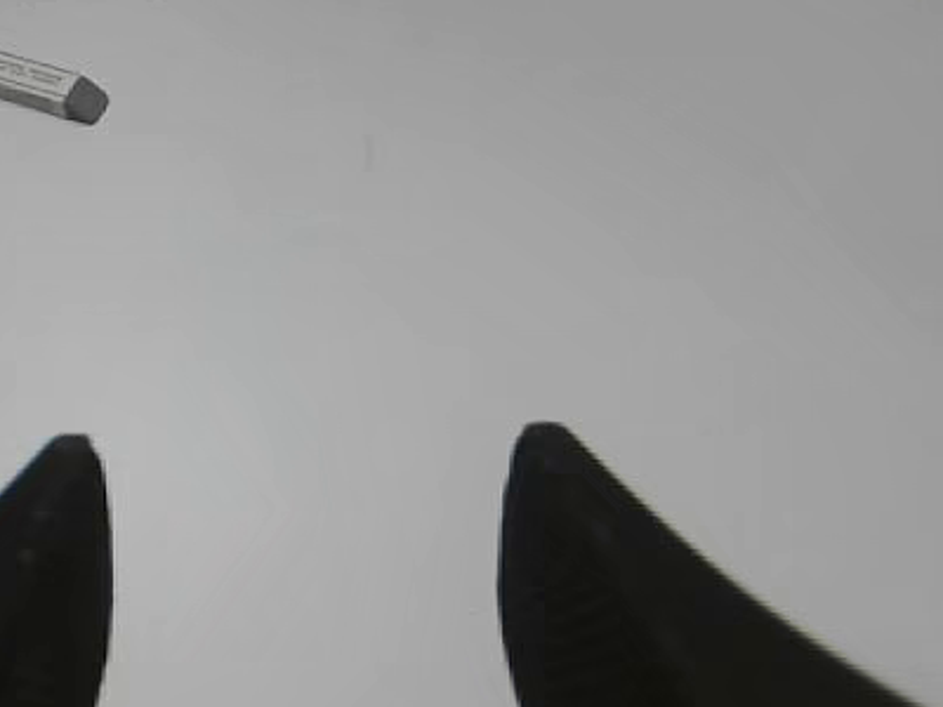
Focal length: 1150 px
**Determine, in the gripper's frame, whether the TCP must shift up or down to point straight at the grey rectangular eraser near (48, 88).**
Down.

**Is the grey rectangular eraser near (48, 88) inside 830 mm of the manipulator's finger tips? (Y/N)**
Y.

